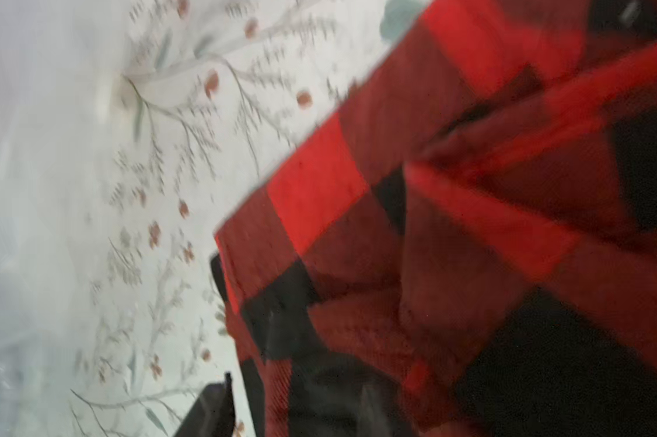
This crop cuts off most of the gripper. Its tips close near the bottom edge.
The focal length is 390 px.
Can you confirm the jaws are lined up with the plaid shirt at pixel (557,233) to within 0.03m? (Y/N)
N
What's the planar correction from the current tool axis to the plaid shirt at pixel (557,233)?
right 0.056m, then up 0.042m
